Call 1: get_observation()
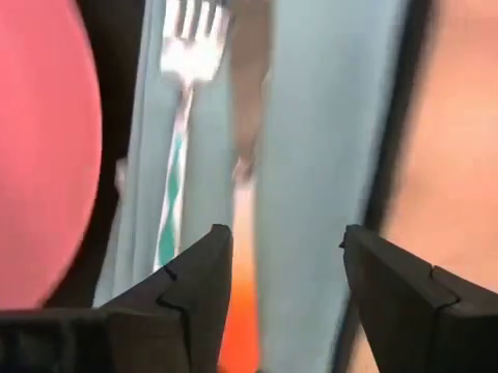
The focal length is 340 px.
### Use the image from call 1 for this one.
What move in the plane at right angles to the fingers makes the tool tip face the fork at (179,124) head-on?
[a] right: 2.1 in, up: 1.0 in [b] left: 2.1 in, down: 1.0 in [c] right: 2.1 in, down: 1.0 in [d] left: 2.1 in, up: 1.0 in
[d] left: 2.1 in, up: 1.0 in

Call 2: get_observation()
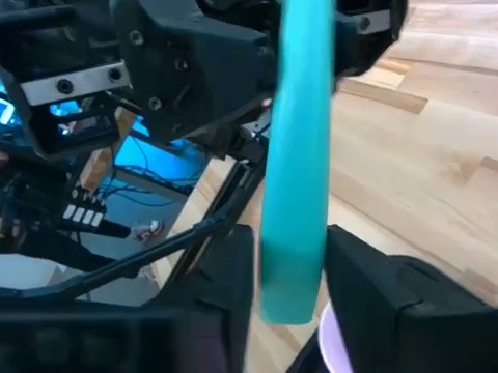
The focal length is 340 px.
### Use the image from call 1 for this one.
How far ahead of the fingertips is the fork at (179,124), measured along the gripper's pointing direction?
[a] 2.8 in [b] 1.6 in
[a] 2.8 in

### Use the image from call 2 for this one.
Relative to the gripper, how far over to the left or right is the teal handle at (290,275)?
Left: 0.1 in

